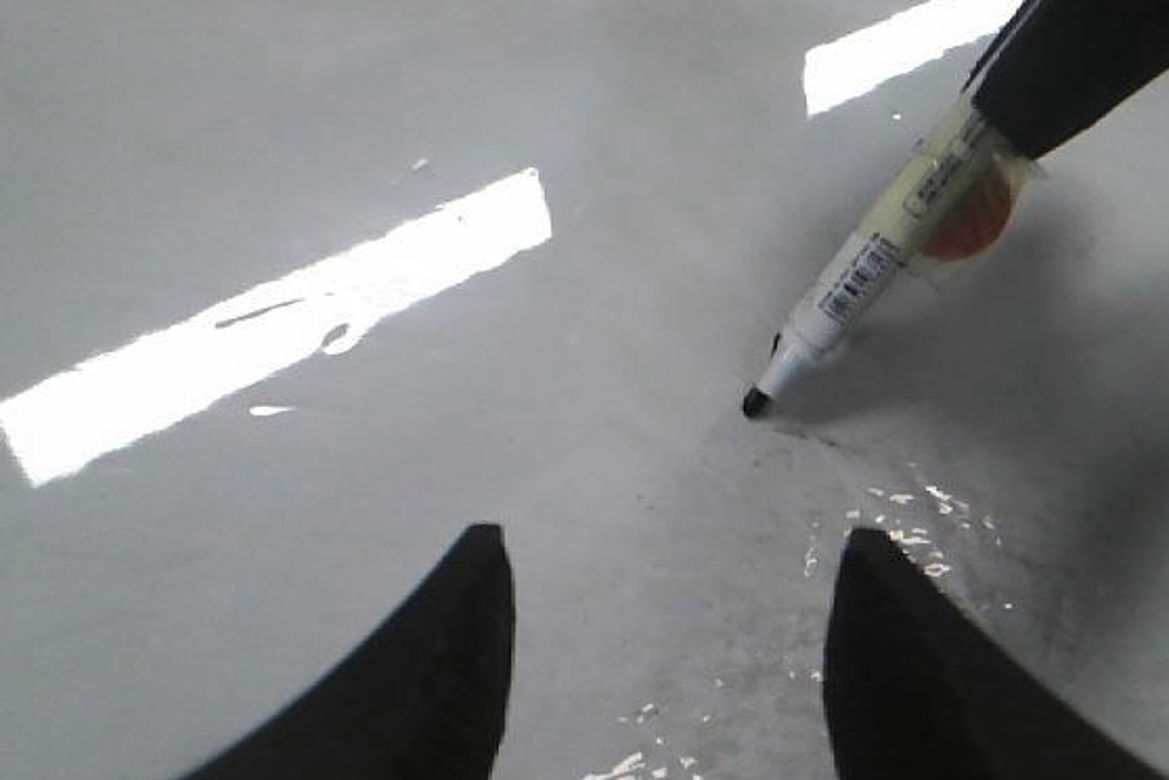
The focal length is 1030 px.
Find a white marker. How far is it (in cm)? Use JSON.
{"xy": [960, 152], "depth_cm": 24.9}
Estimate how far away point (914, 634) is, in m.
0.09
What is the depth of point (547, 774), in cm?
20.8
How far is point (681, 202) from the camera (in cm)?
30.2
